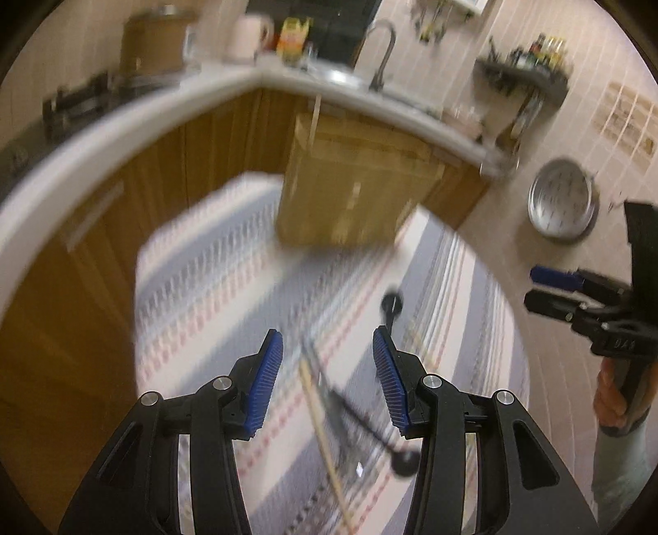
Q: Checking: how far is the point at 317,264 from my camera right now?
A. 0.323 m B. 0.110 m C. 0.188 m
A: A
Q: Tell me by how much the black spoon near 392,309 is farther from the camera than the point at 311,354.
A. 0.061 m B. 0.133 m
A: A
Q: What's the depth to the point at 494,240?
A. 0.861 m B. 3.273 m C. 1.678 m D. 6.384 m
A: A
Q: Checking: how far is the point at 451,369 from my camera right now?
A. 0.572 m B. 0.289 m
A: B
